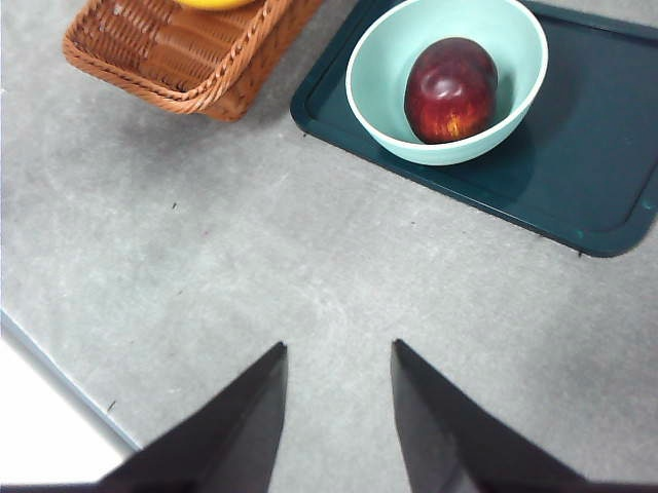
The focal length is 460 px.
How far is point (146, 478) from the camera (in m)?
0.067
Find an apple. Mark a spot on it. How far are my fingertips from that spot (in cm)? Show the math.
Where the fingertips would meet: at (340, 356), depth ≈ 12.3 cm
Apple: at (453, 77), depth ≈ 27.6 cm
Forward = object depth - fingertip depth = 27.6 - 12.3 = 15.3 cm
Right of the fingertips ≈ 6.8 cm
Down from the fingertips ≈ -12.9 cm
Distance = √(forward² + right² + down²) = √(15.3² + 6.8² + (-12.9)²) = 21.1 cm
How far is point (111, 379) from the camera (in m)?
0.338
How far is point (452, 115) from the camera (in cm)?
28.1
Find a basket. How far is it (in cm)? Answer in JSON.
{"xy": [188, 61], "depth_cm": 42.4}
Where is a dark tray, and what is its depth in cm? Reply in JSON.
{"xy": [572, 177], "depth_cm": 29.4}
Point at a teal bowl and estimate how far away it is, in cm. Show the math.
Pixel: (504, 26)
Edge pixels: (345, 82), (542, 82)
Size in pixels = 542 - 345 = 197 px
Real size ≈ 11.5 cm
Distance from the camera = focal length · real size / size in pixels = 460 · 11.5 / 197 = 26.9 cm
